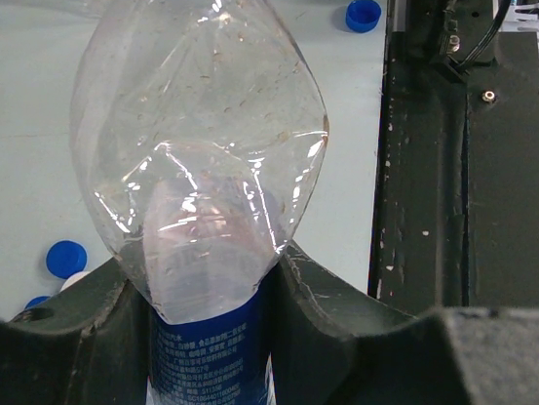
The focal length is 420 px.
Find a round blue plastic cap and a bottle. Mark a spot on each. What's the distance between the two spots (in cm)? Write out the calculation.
Round blue plastic cap: pixel (67, 253), depth ≈ 33.7 cm
Bottle: pixel (199, 131), depth ≈ 9.0 cm
Difference in the image plane ≈ 13.7 cm
Depth difference = 33.7 - 9.0 = 24.7 cm
Total distance = sqrt(difference in the image plane^2 + depth difference^2) = sqrt(13.7^2 + 24.7^2) = 28.2 cm
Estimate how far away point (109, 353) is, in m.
0.061
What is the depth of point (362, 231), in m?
0.321
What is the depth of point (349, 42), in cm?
38.4
